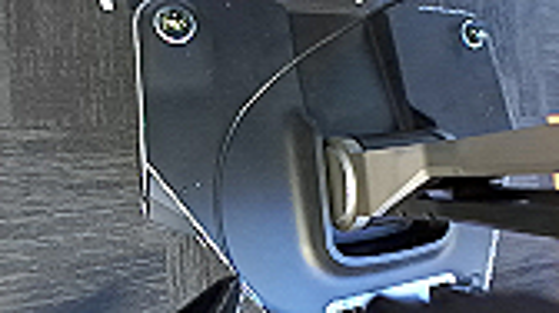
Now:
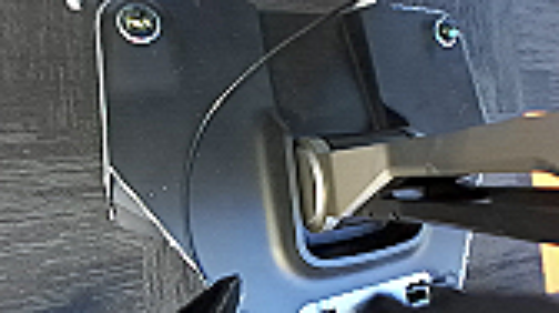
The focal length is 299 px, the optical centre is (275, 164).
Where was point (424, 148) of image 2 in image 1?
[466, 149]
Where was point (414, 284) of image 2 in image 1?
[441, 285]
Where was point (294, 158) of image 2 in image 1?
[324, 157]
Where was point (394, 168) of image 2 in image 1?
[431, 168]
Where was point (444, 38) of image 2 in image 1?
[471, 40]
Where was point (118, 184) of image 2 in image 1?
[154, 180]
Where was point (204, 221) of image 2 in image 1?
[236, 217]
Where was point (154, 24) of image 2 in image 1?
[189, 25]
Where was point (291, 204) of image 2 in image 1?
[320, 203]
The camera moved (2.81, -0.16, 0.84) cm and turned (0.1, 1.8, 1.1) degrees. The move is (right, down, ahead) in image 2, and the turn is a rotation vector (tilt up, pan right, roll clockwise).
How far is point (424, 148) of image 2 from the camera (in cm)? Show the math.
Match in image 1: (466, 149)
Lens distortion: small
Corrected for the turn = (466, 149) rotated by (-0.1, -1.8, -1.1) degrees = (453, 146)
Shift in x = 453 - 424 = 29 px
Pixels from centre = 453 - 275 = 178 px
Depth = (focal length × move right - pixels from centre × move ahead) / shift = (299 × 2.81 - 178 × 0.84) / 29 = (840.19 - 149.52) / 29 = 690.67 / 29 = 23.8 cm
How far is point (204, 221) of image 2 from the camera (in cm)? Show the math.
Match in image 1: (236, 217)
Lens distortion: small
Corrected for the turn = (236, 217) rotated by (-0.1, -1.8, -1.1) degrees = (227, 219)
Shift in x = 227 - 204 = 23 px
Pixels from centre = 227 - 275 = -48 px
Depth = (focal length × move right - pixels from centre × move ahead) / shift = (299 × 2.81 - (-48) × 0.84) / 23 = (840.19 - (-40.32)) / 23 = 880.51 / 23 = 38.3 cm
